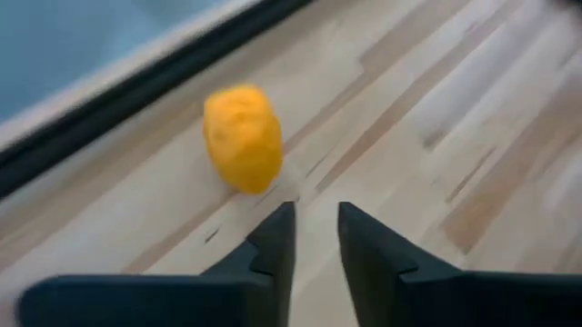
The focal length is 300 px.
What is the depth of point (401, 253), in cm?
6.6
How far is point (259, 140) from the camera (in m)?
0.190
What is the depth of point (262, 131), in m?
0.191
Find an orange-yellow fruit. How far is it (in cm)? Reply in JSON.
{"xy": [243, 137], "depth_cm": 18.7}
